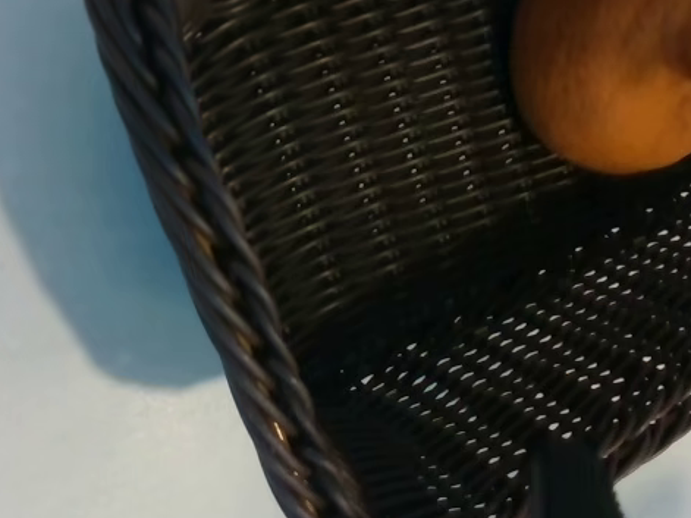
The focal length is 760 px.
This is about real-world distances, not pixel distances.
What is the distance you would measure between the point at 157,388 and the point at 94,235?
0.059m

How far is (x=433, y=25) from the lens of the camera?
0.891 feet

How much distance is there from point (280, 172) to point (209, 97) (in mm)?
35

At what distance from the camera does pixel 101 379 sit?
0.843ft

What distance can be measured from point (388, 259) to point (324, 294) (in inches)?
1.15

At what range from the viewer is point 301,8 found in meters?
0.247

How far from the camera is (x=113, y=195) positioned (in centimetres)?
24.4

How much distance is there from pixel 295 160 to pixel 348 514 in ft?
0.385

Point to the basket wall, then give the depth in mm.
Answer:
(213, 257), 174 mm

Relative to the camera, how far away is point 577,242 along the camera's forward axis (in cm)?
32.8

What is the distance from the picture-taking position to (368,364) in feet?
0.950

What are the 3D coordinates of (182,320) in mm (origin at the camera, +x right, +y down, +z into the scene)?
(-56, 21, 267)

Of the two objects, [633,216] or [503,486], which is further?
[633,216]

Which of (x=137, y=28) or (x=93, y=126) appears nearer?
(x=137, y=28)

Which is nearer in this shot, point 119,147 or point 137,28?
point 137,28

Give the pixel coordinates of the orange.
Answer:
(630, 43)

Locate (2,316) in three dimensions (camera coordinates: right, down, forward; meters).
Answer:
(-0.104, 0.017, 0.236)

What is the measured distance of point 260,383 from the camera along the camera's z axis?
0.597 feet

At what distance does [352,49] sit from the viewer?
0.259m
